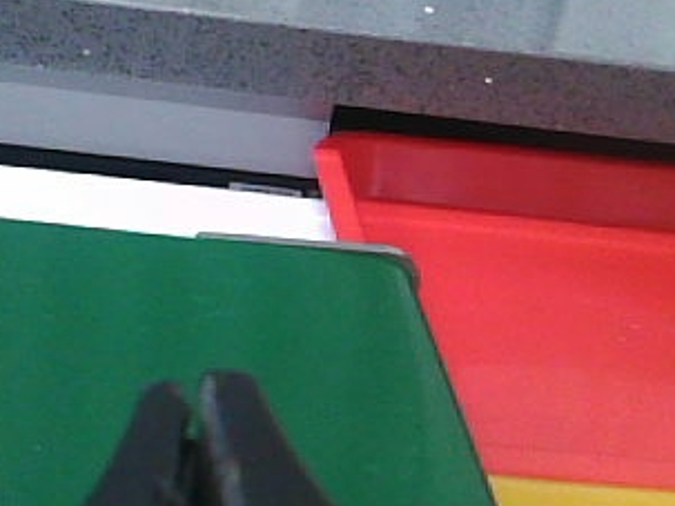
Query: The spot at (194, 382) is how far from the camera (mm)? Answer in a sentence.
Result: From where the picture was taken, the spot at (194, 382) is about 309 mm away.
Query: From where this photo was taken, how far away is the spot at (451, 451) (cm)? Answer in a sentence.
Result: The camera sees the spot at (451, 451) at a depth of 30.9 cm.
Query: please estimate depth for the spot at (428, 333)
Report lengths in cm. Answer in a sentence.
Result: Seen from the camera, the spot at (428, 333) lies at a depth of 35.8 cm.
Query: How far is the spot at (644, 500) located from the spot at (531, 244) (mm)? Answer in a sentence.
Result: In the real scene, the spot at (644, 500) and the spot at (531, 244) are separated by 214 mm, point to point.
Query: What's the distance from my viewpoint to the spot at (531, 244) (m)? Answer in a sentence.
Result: Along the camera's viewing axis, the spot at (531, 244) is 0.568 m out.
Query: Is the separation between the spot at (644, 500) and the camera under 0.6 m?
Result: Yes
